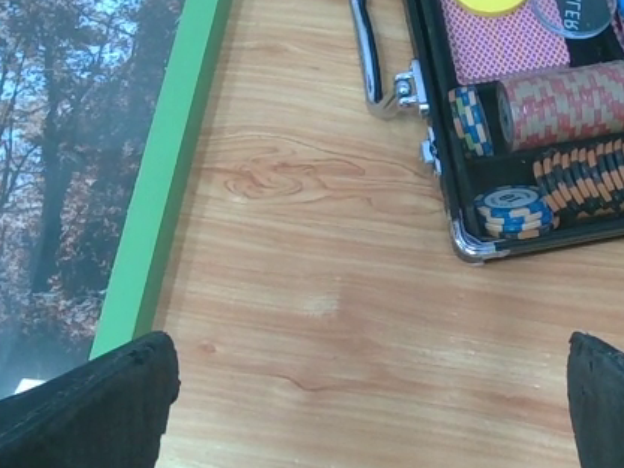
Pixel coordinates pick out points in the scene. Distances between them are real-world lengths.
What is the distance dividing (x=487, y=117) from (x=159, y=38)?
210 millimetres

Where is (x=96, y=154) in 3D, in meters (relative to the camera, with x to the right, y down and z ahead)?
(-0.125, -0.046, 0.402)

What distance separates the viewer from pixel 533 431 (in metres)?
0.32

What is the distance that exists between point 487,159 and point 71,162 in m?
0.24

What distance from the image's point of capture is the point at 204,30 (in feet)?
1.34

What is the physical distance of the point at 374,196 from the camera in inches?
14.70

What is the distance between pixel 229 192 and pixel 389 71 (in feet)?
0.40

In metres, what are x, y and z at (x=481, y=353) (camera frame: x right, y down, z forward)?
(0.091, 0.064, 0.333)

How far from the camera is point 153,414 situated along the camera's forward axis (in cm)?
13.9

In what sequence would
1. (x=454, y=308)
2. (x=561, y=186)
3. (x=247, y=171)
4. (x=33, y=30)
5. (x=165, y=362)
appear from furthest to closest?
(x=33, y=30)
(x=247, y=171)
(x=454, y=308)
(x=561, y=186)
(x=165, y=362)

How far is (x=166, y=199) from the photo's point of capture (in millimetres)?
375

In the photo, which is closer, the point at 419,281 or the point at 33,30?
the point at 419,281

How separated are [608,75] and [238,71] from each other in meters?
0.22

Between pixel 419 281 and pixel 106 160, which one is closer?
pixel 419 281

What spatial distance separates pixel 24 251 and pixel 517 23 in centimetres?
31.3

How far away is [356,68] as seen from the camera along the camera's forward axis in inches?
15.88

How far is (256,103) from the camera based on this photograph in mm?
407

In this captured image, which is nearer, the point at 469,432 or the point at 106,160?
the point at 469,432

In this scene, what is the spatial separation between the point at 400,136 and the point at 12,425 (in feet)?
1.03

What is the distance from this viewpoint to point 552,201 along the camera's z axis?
31.6 centimetres

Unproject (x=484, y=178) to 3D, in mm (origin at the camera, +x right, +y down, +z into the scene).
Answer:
(95, -30, 346)

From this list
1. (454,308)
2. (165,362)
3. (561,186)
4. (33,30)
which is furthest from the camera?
(33,30)

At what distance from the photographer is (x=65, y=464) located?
0.338 feet
